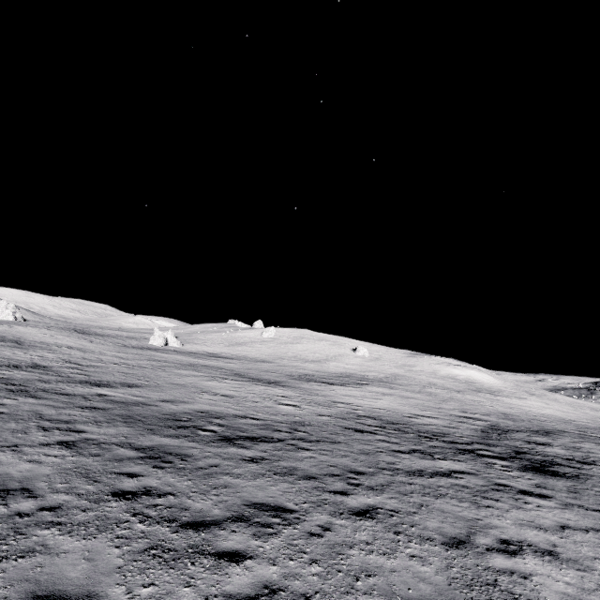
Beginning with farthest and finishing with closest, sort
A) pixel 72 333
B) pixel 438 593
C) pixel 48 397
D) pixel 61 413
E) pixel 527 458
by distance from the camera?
1. pixel 72 333
2. pixel 527 458
3. pixel 48 397
4. pixel 61 413
5. pixel 438 593

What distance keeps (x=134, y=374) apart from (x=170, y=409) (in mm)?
11339

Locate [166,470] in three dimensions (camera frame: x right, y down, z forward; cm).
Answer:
(-381, 485, 855)

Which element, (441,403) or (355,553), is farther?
(441,403)

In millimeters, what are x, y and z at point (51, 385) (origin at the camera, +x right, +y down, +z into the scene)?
(-13884, 4785, 16734)

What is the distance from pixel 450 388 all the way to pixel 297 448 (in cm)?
4570

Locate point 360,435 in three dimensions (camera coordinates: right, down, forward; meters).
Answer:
(3.15, 7.05, 15.62)

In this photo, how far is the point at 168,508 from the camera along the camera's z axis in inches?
264

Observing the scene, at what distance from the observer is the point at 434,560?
6230mm

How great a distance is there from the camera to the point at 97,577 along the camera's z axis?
4.64 meters

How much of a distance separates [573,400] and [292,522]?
3485 inches

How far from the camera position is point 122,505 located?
6562mm

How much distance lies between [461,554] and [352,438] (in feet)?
27.7

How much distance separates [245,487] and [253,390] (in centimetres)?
1703

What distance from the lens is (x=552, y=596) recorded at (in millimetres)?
5645

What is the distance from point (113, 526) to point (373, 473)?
7.96 metres

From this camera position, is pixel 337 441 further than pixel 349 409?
No

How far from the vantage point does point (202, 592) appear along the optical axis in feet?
15.2

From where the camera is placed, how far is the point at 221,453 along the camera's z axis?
34.2ft

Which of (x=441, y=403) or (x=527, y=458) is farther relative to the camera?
(x=441, y=403)

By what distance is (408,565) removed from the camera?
19.5 ft

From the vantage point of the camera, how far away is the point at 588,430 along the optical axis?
30.7 m

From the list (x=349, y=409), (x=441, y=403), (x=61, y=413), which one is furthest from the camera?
(x=441, y=403)
